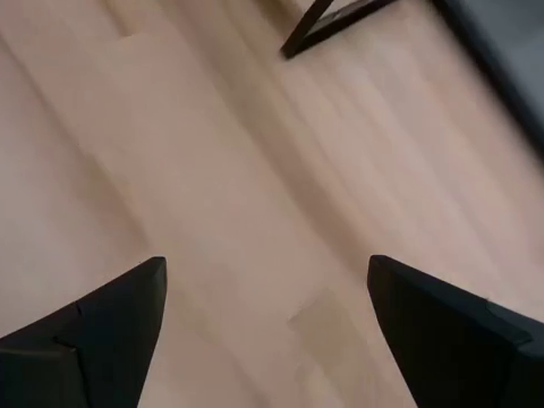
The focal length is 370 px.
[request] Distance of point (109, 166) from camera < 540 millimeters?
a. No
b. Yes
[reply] b
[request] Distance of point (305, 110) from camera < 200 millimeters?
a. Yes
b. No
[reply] b
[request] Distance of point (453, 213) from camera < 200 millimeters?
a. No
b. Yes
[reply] a
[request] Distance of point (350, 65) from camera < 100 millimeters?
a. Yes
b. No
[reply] b
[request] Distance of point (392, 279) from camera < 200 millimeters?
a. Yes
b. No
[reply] a
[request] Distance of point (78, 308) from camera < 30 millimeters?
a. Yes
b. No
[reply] b
